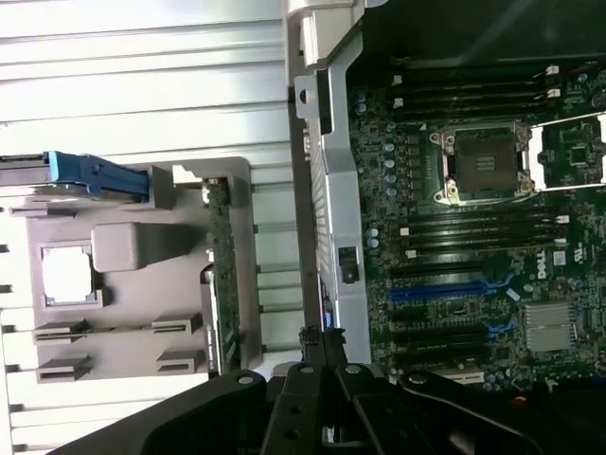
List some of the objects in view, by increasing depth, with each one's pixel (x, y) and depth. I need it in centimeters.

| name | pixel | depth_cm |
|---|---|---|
| open computer case | [449, 168] | 34.6 |
| green computer motherboard | [483, 195] | 35.1 |

